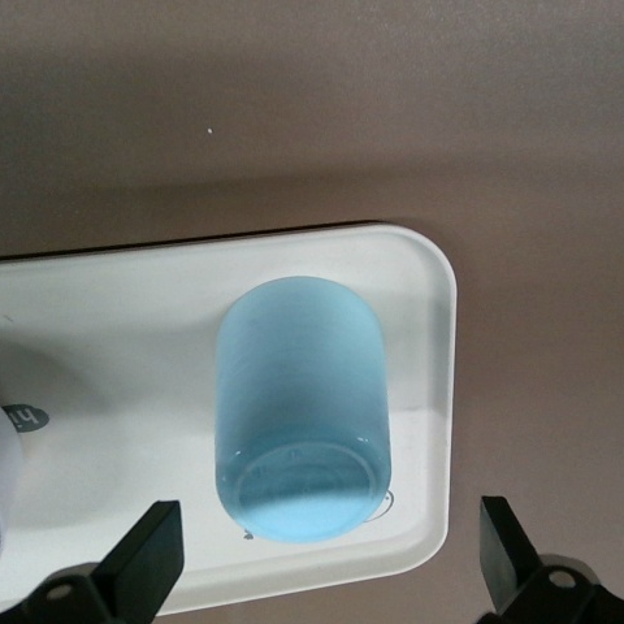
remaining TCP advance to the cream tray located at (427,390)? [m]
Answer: 0.092
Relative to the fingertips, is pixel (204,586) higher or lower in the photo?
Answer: Lower
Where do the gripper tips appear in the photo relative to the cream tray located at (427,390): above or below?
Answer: Below
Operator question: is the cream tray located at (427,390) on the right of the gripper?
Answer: Yep
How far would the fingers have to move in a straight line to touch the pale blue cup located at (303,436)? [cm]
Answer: 3.7
